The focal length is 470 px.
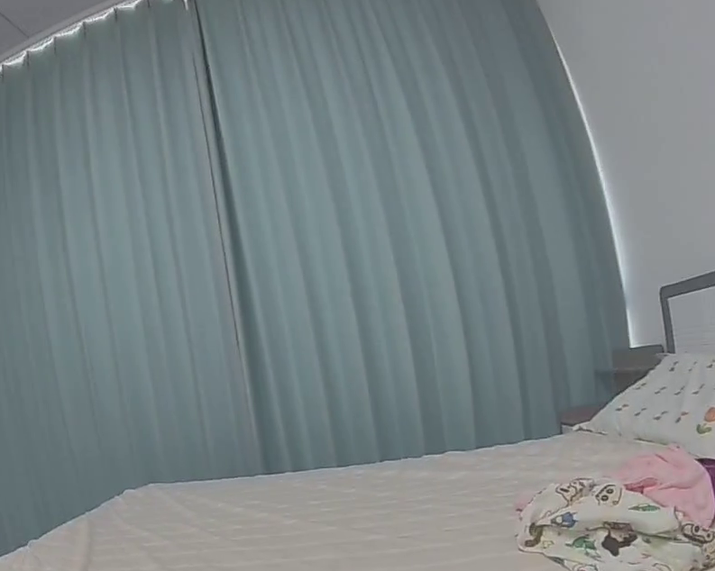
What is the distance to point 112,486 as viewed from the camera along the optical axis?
183.7 centimetres

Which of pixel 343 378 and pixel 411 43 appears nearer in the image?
pixel 343 378

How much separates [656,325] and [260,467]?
1.688m

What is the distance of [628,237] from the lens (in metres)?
1.888

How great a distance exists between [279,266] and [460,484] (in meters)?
1.237

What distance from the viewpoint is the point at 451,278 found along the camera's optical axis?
2005mm

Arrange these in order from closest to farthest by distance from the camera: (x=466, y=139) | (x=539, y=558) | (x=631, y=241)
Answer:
1. (x=539, y=558)
2. (x=631, y=241)
3. (x=466, y=139)

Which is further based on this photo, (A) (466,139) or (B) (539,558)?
(A) (466,139)

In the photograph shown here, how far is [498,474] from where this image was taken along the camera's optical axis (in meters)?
1.138

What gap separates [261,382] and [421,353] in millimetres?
682

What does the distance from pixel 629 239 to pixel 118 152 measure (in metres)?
2.283

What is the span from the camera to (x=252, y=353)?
194.8 centimetres

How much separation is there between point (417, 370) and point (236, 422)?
2.598 feet

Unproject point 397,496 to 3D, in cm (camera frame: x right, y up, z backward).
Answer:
(11.0, -49.7, -105.9)

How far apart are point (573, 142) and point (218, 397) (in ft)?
6.324

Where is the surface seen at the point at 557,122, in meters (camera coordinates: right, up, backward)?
(0.900, 0.756, -2.126)

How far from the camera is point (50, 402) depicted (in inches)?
75.29

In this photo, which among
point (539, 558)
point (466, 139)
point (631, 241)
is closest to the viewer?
point (539, 558)

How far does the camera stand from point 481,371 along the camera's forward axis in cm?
193.9

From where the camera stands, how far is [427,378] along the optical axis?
193.2cm

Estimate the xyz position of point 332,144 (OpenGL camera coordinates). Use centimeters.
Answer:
(-9.7, 62.3, -212.1)

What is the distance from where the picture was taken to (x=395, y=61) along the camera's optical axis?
219.4 cm

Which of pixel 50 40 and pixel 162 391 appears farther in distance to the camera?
pixel 50 40
